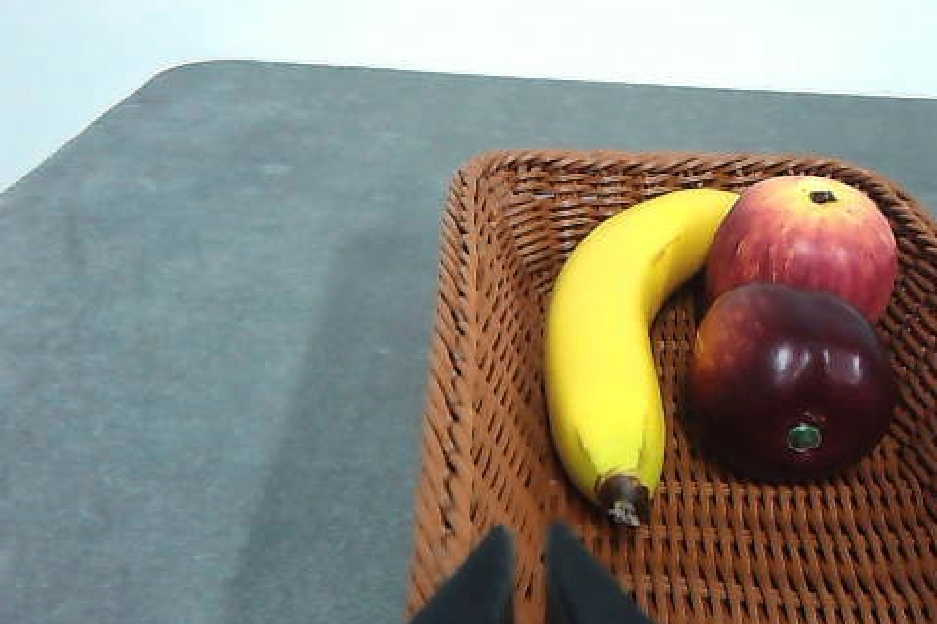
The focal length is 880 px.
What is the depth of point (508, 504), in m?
0.250
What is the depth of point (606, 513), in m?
0.274
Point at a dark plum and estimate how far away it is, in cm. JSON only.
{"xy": [793, 381], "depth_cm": 26.7}
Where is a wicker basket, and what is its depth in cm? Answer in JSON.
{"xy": [475, 455], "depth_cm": 23.7}
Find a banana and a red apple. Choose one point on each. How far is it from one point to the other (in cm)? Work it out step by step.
Banana: pixel (606, 357), depth ≈ 28.3 cm
Red apple: pixel (805, 238), depth ≈ 31.1 cm
Offset in the image plane ≈ 8.3 cm
Depth offset = 31.1 - 28.3 = 2.8 cm
Distance = sqrt(offset in the image plane^2 + depth offset^2) = sqrt(8.3^2 + 2.8^2) = 8.8 cm
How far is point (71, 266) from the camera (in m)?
0.409
